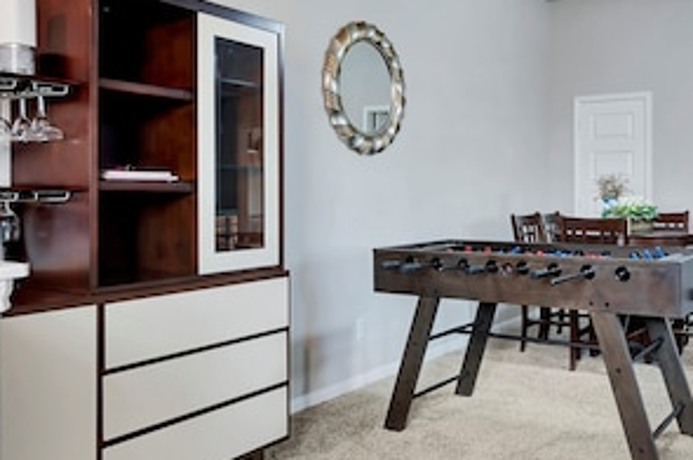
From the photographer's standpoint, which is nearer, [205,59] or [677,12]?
[205,59]

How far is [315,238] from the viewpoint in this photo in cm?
376

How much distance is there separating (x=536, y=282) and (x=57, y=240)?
5.78ft

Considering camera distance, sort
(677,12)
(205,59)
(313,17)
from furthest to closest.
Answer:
1. (677,12)
2. (313,17)
3. (205,59)

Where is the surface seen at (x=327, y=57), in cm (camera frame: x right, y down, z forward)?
(-9, -92, 380)

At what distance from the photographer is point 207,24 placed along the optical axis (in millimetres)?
2583

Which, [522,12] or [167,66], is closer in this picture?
[167,66]

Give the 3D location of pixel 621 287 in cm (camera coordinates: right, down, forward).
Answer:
(105, 22, 264)

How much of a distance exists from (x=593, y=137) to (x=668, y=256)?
3.60 metres

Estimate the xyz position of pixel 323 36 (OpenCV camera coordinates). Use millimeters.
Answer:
(-111, -1030, 3778)

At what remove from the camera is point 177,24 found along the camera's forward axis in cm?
259

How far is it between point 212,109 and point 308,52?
1222 mm

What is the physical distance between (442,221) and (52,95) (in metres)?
3.04

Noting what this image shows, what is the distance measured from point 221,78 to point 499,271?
53.0 inches

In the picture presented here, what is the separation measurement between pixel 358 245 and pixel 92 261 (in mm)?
2017

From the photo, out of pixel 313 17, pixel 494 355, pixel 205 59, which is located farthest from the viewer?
pixel 494 355

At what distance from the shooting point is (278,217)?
2.87 metres

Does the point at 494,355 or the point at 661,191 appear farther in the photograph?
the point at 661,191

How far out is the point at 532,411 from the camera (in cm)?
348

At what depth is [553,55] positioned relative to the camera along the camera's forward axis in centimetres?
634

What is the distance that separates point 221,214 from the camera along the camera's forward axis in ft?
8.76

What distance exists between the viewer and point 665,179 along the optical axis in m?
5.78

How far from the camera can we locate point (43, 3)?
234 cm
